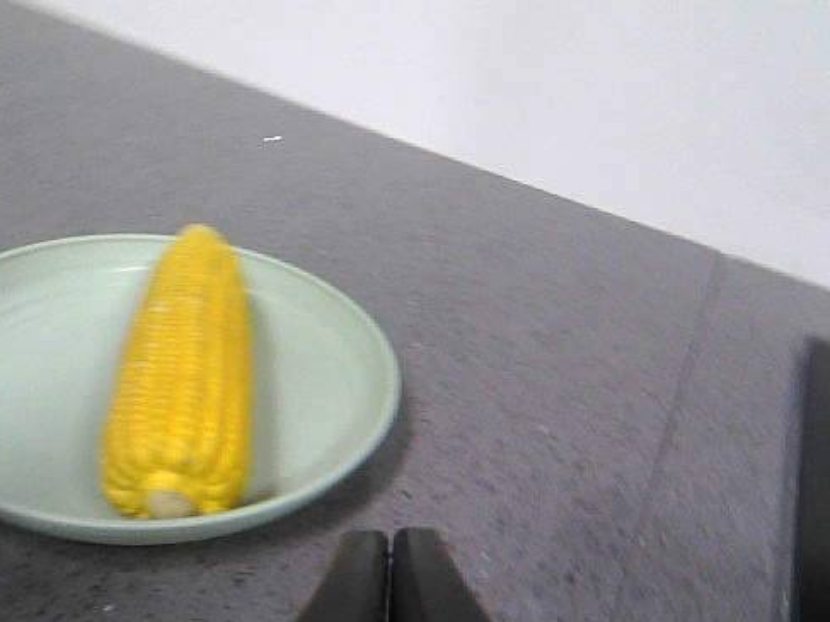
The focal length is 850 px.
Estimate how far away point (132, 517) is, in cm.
27.8
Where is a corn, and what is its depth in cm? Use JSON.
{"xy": [176, 442], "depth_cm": 27.2}
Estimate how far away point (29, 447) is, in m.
0.286
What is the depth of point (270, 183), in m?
0.510
